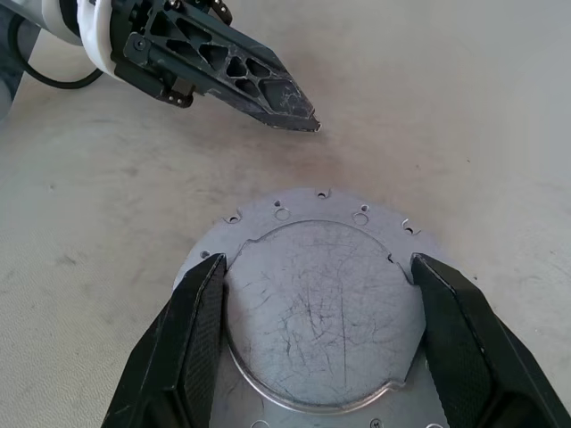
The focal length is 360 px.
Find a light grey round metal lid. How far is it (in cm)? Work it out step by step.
Position in the image: (326, 314)
Endpoints: (189, 255), (420, 337)
Size in pixels = sqrt((420 - 189)**2 + (337 - 255)**2) = 245 px
Actual size ~ 6.9 cm
Depth = focal length * actual size / size in pixels = 360 * 6.9 / 245 = 10.1 cm
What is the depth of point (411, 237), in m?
0.109
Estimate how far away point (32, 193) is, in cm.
17.3
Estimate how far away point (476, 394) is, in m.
0.068
